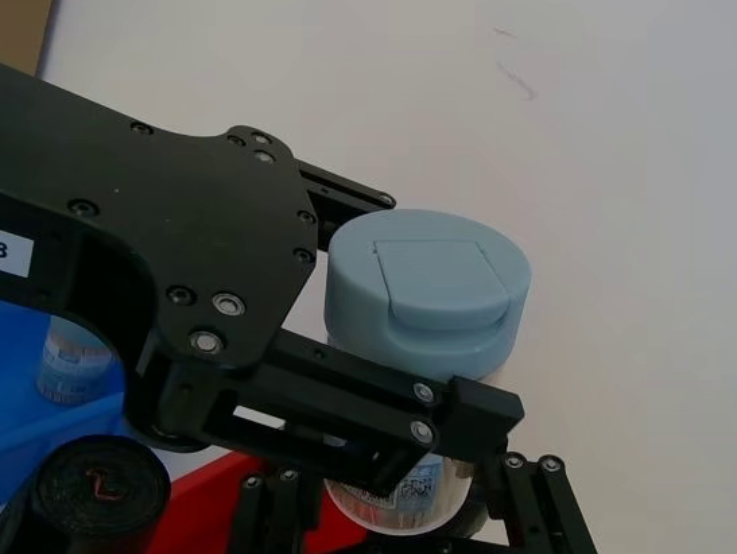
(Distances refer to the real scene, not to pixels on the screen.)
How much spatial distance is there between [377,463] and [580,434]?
0.334m

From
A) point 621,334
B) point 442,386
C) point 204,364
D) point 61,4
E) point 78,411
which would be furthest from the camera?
point 61,4

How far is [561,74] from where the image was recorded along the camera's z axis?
14.30 inches

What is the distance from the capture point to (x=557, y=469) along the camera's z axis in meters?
0.137

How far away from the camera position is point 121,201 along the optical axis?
0.102m

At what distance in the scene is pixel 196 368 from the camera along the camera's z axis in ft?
0.287

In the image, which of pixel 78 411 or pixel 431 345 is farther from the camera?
pixel 78 411

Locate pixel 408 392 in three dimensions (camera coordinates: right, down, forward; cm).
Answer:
(0.8, 2.2, 10.1)

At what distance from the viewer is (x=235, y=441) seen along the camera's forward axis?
102 mm

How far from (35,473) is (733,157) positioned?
0.390 metres

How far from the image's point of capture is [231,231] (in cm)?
11.0

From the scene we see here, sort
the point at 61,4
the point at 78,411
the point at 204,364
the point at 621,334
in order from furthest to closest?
the point at 61,4
the point at 621,334
the point at 78,411
the point at 204,364

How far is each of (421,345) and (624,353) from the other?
31.1 cm

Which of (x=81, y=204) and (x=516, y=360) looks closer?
(x=81, y=204)

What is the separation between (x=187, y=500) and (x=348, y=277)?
0.280 meters

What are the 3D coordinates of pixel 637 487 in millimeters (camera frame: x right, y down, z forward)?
(190, 148, 370)

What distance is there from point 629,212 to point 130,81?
1.832 feet

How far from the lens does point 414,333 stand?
0.342ft

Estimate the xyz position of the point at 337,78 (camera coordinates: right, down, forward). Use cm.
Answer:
(-2.7, -17.5, 46.4)

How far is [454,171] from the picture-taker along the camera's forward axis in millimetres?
416

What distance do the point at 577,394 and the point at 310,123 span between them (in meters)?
0.322

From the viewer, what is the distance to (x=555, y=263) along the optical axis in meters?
0.382

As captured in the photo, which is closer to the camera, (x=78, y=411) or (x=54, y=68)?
(x=78, y=411)
